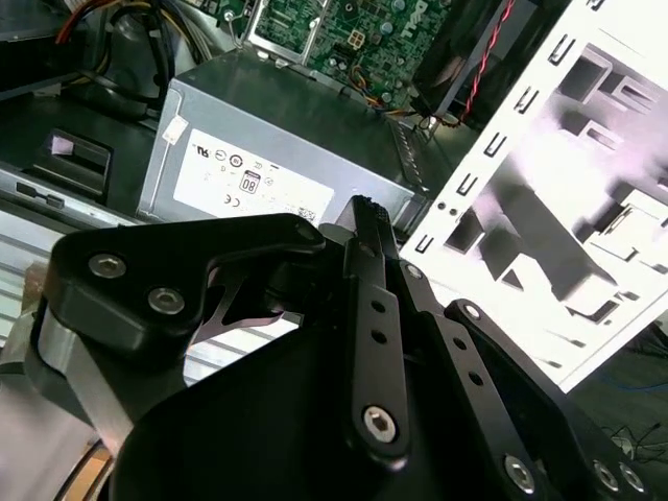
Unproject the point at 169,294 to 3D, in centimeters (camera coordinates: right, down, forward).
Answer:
(-3.0, 0.9, 7.5)

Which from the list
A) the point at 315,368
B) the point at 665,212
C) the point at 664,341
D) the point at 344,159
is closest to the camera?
the point at 315,368

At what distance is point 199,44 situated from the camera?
307 millimetres

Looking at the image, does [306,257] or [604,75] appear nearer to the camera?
[306,257]

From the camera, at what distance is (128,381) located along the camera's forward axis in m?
0.069

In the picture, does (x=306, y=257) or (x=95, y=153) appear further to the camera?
(x=95, y=153)

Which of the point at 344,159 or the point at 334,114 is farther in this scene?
the point at 334,114

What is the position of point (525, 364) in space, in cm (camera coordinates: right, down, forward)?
(4.7, 2.9, 10.1)

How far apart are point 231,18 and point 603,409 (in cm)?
216.4

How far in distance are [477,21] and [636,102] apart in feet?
0.633

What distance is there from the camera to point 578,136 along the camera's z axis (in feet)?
1.066

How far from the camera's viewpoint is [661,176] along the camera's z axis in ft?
1.197

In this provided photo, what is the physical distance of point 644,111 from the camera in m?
0.311

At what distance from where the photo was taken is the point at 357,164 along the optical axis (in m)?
0.212

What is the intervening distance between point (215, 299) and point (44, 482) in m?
0.388

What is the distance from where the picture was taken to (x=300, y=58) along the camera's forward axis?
0.951 feet

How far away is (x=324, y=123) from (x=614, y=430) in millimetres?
2288

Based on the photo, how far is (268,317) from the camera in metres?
0.111

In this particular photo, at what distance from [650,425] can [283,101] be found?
237.3cm

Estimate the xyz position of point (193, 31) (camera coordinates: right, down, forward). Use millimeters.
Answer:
(-104, -161, 304)

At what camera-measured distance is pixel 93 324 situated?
0.231 feet

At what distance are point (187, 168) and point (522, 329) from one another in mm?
416

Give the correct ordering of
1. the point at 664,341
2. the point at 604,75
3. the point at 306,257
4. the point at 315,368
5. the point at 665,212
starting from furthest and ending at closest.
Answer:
1. the point at 664,341
2. the point at 665,212
3. the point at 604,75
4. the point at 306,257
5. the point at 315,368
